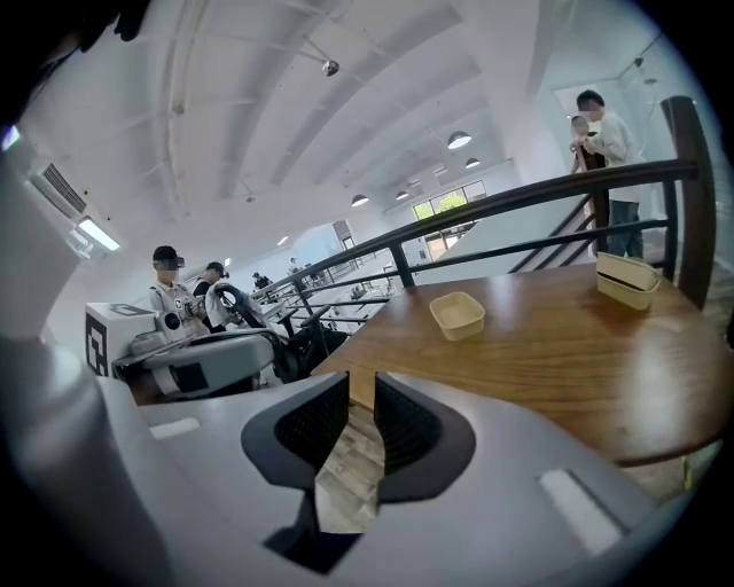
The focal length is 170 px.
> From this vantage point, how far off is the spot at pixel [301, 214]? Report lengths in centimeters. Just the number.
471.4
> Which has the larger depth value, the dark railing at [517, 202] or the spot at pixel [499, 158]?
spot at pixel [499, 158]
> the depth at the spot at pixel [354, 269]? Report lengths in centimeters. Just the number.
540.5
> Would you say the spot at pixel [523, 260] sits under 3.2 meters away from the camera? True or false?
true
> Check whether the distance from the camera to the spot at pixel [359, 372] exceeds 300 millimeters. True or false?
true
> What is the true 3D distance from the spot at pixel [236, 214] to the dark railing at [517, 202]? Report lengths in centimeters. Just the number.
532.1
